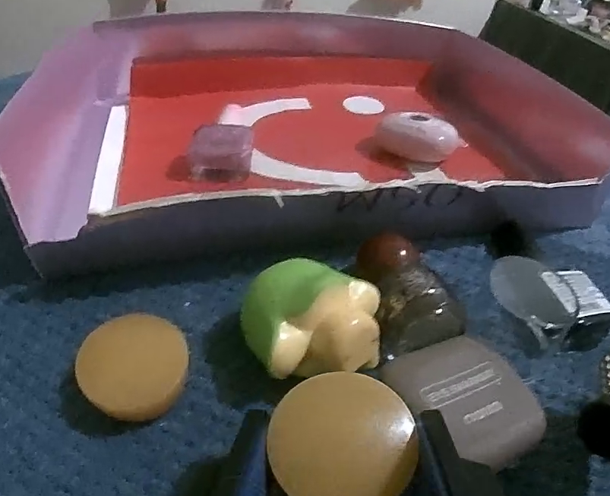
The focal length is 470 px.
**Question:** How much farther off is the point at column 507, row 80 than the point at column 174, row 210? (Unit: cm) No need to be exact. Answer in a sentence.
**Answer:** Behind the point at column 174, row 210, at a greater camera distance, sits the point at column 507, row 80, by 16cm.

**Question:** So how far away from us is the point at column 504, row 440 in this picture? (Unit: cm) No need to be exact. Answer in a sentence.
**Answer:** The camera's distance to the point at column 504, row 440 comes out to 12cm.

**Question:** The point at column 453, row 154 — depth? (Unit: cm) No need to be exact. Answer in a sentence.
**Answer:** Looking through the camera, the point at column 453, row 154 is about 31cm away.

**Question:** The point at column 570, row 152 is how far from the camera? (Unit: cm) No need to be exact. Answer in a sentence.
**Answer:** Along the camera's viewing axis, the point at column 570, row 152 is 27cm out.

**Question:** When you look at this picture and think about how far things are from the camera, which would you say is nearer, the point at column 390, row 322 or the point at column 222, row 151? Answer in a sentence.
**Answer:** Of the point at column 222, row 151 and the point at column 390, row 322, the one nearer the lens is the point at column 390, row 322.

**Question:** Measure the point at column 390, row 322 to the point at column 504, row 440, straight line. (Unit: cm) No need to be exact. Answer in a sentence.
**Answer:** The real-world distance between the point at column 390, row 322 and the point at column 504, row 440 is approximately 6cm.

